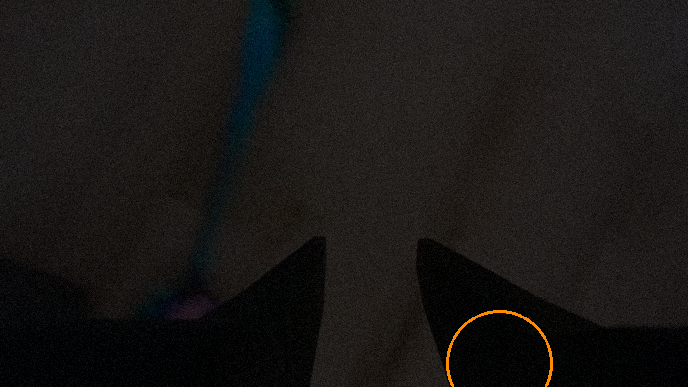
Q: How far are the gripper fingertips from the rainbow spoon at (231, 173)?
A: Approx. 9.2 cm
